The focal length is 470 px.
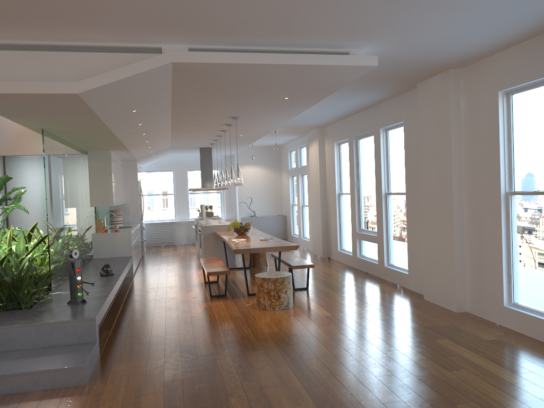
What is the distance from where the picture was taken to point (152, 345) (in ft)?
14.9

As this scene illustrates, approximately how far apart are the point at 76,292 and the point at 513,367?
4.04 meters

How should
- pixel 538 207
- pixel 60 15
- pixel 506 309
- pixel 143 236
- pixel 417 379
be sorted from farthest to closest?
1. pixel 143 236
2. pixel 506 309
3. pixel 538 207
4. pixel 417 379
5. pixel 60 15

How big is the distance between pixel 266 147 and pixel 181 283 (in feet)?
22.1

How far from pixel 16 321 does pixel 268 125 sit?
15.7 feet

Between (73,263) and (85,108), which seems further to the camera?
(73,263)

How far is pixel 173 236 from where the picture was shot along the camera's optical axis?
44.3 feet

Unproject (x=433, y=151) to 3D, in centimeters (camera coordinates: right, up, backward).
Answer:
(191, 63, -559)

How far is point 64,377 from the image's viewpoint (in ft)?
11.9

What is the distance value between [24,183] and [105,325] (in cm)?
462

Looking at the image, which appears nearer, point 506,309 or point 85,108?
point 85,108

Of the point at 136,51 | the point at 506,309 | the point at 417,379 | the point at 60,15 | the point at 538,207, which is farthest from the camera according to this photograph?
the point at 506,309

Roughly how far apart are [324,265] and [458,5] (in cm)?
611

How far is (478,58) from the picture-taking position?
189 inches

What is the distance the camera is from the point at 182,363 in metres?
4.03

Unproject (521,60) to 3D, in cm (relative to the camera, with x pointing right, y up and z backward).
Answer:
(229, 132, -431)

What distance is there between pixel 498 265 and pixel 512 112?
5.02ft

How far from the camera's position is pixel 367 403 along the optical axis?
3152mm

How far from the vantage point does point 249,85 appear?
4807mm

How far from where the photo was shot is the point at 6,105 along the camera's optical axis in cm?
406

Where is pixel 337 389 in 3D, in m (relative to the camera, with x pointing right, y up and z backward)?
(0.47, -1.33, -3.39)

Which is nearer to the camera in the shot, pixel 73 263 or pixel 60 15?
pixel 60 15

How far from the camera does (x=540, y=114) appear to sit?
4281 millimetres
